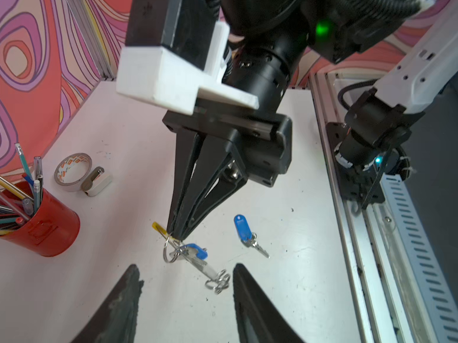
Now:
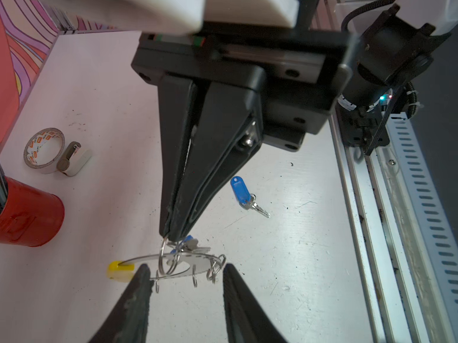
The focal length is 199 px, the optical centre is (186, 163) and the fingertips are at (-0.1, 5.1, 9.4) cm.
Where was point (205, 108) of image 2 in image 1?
[202, 149]
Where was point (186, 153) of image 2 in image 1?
[190, 177]
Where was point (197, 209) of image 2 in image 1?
[194, 218]
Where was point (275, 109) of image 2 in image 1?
[250, 154]
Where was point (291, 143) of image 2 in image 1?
[266, 179]
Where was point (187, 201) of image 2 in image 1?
[187, 207]
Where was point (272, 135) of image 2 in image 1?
[253, 173]
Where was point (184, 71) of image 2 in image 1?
[192, 126]
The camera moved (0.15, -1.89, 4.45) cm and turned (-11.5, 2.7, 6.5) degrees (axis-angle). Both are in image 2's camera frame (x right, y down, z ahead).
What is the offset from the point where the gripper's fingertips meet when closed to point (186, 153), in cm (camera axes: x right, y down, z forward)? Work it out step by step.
In image 1: (190, 177)
Lens distortion: small, but non-square pixels can throw off triangulation
Estimated depth ≈ 10.2 cm
Right of the camera = (x - centre x) * depth / focal length = (186 - 186) * 10.2 / 199 = 0.0 cm
Down from the camera = (y - centre y) * depth / focal length = (153 - 163) * 10.2 / 199 = -0.5 cm
From the fingertips = (right, down, depth) - fingertips = (0.0, -0.5, 10.2) - (-0.1, 5.1, 9.4) = (0.1, -5.6, 0.8) cm
Between the fingers? no
